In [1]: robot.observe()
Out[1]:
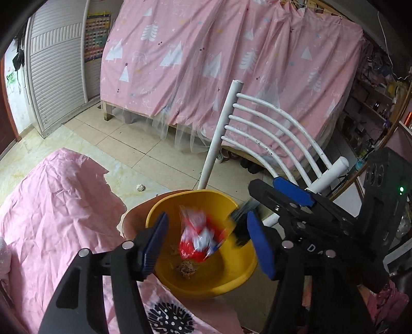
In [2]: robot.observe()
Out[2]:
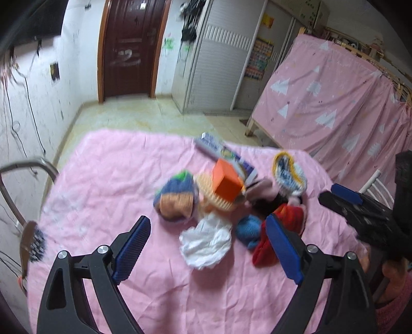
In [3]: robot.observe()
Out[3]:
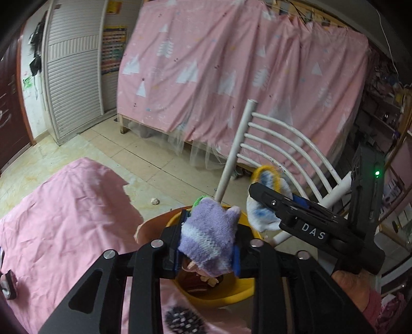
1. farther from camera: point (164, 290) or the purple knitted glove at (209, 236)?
Point (164, 290).
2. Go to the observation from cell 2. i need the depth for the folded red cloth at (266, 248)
Approximately 15.1 cm.
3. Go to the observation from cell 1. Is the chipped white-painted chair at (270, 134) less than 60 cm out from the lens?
Yes.
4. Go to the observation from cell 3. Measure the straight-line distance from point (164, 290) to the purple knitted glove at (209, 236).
Approximately 12.7 cm.
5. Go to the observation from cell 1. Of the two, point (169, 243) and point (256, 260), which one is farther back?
Point (169, 243).
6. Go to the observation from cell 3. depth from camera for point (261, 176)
Approximately 18.3 cm.
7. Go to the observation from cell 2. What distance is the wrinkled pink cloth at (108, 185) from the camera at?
Approximately 18.4 cm.
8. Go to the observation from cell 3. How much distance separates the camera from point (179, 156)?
Approximately 146.9 cm.
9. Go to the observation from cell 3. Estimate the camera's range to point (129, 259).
Approximately 6.8 cm.
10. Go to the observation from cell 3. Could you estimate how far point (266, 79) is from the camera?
Approximately 88.8 cm.
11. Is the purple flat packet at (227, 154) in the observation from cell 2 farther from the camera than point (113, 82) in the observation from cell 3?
No.
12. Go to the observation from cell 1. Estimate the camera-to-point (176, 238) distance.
Approximately 45.0 cm.
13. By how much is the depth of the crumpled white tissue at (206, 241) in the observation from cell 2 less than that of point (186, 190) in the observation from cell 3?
107.0 cm.
